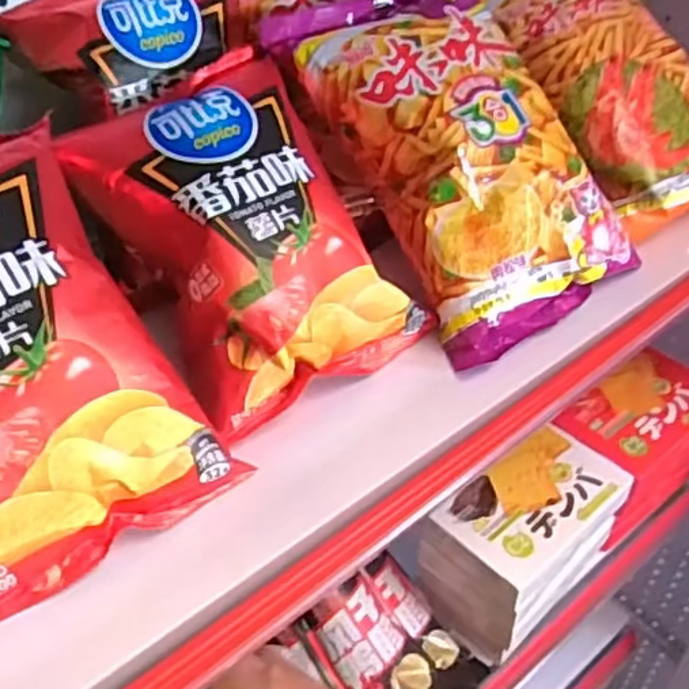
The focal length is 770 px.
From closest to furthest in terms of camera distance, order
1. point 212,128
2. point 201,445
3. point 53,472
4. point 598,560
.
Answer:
point 53,472, point 201,445, point 212,128, point 598,560

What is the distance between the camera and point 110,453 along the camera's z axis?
0.981 ft

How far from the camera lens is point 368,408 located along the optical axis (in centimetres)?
38.4

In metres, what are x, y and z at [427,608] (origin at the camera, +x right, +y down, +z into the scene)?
(0.066, 0.209, 0.616)

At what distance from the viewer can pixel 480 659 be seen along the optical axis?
0.608 meters

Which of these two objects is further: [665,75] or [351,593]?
[351,593]

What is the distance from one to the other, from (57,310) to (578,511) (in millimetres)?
420

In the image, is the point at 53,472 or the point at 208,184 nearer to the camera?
the point at 53,472

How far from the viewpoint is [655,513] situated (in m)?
0.716

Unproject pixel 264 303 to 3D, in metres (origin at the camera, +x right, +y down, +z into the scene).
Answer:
(-0.036, -0.018, 0.347)

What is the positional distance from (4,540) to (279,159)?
20.5 centimetres

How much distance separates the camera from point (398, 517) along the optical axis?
13.28 inches

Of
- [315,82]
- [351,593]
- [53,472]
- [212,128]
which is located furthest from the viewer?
[351,593]

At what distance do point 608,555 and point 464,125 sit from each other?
17.35 inches

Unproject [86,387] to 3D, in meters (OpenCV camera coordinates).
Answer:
(-0.101, 0.017, 0.300)

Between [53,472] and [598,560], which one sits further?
[598,560]

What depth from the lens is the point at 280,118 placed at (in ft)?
1.260

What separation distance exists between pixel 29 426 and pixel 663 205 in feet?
1.243

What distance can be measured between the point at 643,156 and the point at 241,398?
0.958 feet

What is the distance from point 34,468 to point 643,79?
0.415 meters

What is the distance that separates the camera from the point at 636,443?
2.059 feet

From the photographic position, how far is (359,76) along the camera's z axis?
1.312 feet

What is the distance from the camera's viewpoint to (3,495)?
279mm
